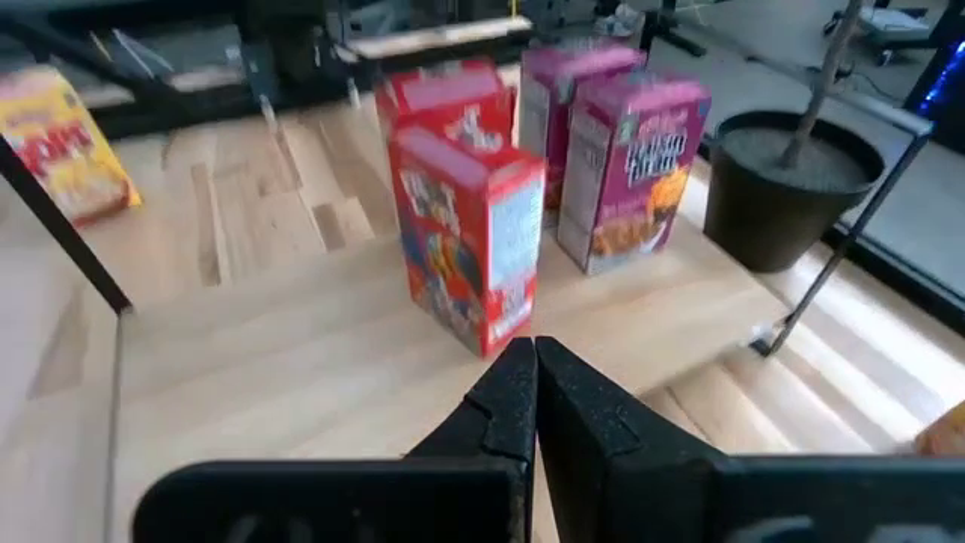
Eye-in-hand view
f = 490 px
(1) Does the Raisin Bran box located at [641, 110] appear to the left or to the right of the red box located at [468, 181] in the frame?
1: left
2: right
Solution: 2
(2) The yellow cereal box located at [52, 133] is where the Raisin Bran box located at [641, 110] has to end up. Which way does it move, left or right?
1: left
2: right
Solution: 1
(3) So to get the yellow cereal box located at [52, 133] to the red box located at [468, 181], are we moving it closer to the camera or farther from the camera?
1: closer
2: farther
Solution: 1
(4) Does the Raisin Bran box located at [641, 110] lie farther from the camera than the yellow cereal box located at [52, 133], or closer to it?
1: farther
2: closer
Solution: 2
